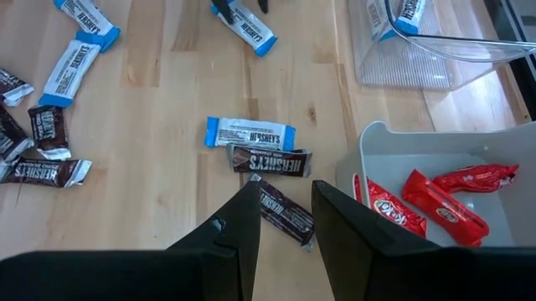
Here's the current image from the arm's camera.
If this photo were mirrored left-to-right, would the brown bar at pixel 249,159 appear on the right or left of the red wrapper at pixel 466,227? Right.
Which appears later when sweeping across the photo from left to right, the brown bar or the red wrapper? The red wrapper.
Which way, left or right, should you tell someone standing in front of the camera and facing it to turn so the red candy at pixel 482,178 is straight ahead? Left.
Left or right: which direction should I push the red candy at pixel 482,178 to widen its gap from the photo's centre line? Right.
